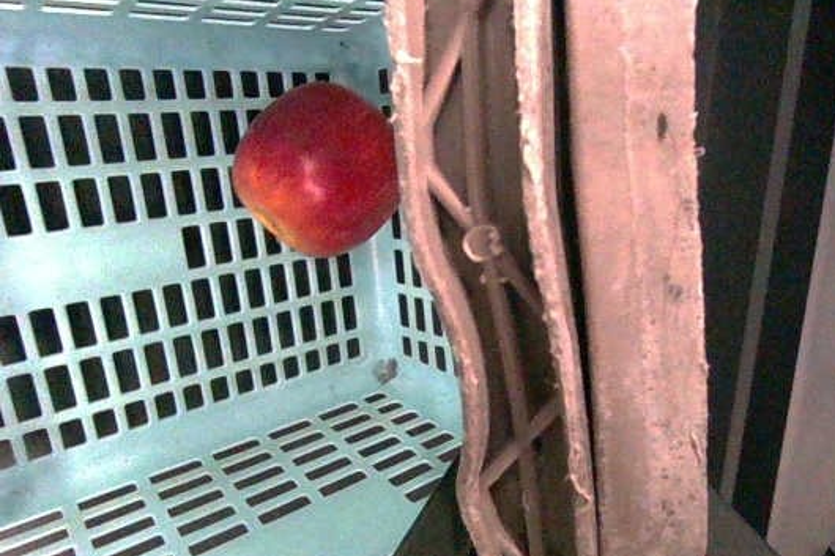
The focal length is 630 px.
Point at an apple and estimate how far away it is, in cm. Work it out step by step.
Position in the image: (312, 175)
Edge pixels: (261, 112), (381, 224)
Size in pixels = √((381 - 261)² + (224 - 112)²) = 164 px
Physical size ≈ 6.9 cm
Distance from the camera = focal length · physical size / size in pixels = 630 · 6.9 / 164 = 26.5 cm
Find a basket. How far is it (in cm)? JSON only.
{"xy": [232, 424], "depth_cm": 33.6}
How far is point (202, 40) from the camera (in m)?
0.28
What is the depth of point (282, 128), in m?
0.26
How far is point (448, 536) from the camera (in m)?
0.07
